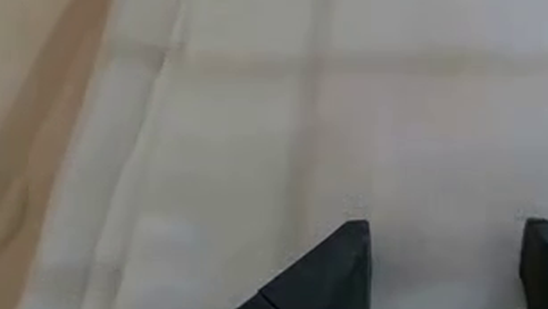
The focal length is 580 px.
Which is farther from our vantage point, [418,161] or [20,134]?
[20,134]

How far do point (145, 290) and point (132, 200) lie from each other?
22mm

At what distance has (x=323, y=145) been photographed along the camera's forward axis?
0.445 feet

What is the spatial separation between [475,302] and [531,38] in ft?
0.21

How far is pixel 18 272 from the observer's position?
146 mm

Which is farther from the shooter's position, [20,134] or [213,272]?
[20,134]

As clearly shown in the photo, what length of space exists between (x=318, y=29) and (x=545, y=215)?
0.07m

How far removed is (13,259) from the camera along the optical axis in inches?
5.81

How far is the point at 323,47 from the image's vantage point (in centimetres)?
14.6

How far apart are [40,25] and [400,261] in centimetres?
12.3

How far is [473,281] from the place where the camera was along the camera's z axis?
114 mm

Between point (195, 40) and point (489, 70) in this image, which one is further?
point (195, 40)

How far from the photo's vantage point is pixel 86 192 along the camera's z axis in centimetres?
14.8

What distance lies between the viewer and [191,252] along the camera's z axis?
0.13 meters

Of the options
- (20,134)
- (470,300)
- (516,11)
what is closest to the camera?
(470,300)

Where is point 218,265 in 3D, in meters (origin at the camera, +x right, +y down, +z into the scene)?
(-0.012, 0.024, 0.131)

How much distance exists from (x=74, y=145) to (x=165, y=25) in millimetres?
39

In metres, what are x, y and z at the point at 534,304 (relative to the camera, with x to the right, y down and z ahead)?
(0.043, 0.025, 0.091)

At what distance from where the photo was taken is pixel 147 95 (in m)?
0.15

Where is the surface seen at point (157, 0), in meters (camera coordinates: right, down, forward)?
(-0.031, -0.043, 0.168)

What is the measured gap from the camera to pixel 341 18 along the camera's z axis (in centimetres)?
14.8

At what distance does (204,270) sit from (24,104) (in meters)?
0.07

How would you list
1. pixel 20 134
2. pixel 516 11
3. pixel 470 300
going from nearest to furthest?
pixel 470 300 < pixel 516 11 < pixel 20 134
